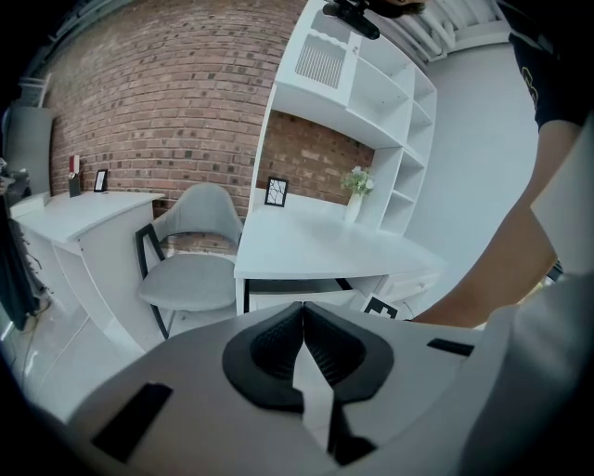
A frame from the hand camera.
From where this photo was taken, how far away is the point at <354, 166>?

34.5 in.

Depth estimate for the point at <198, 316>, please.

19.4 in.

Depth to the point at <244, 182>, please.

29.3 in.

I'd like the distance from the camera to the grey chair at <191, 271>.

22.0 in.

